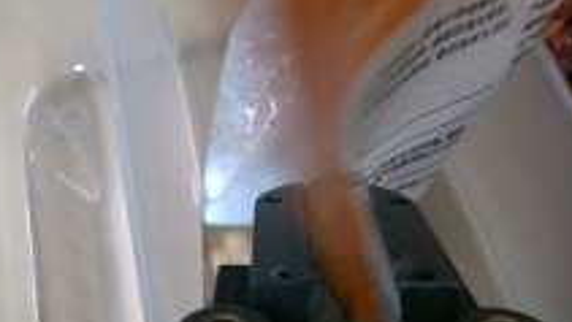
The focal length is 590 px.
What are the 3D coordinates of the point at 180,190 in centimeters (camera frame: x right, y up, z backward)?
(-3.2, -0.9, -17.8)

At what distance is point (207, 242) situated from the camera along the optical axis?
0.550 ft

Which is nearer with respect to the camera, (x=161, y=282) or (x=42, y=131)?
(x=161, y=282)

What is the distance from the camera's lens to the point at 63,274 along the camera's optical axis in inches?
6.72

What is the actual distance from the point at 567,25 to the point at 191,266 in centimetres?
13.2

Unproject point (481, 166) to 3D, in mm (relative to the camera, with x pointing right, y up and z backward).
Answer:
(56, -2, -171)

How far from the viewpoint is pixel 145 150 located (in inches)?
7.27

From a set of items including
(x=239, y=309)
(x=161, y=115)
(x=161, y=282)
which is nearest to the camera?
(x=239, y=309)

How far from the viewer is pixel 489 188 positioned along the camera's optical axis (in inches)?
6.60

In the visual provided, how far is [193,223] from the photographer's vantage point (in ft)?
0.567

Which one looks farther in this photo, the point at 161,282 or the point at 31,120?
the point at 31,120

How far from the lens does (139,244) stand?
17.0 cm

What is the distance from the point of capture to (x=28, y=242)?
176 mm

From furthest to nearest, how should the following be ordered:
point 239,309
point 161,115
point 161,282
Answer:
1. point 161,115
2. point 161,282
3. point 239,309

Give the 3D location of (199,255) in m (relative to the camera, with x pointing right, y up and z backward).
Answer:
(-0.025, -0.027, -0.168)

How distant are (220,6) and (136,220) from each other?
0.072 m

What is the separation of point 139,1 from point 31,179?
2.58 inches

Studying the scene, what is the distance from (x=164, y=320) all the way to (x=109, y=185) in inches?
1.86

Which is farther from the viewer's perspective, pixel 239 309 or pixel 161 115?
pixel 161 115

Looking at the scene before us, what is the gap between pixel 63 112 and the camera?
0.193 metres

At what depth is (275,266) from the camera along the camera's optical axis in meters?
0.079

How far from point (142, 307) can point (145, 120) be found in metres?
0.060
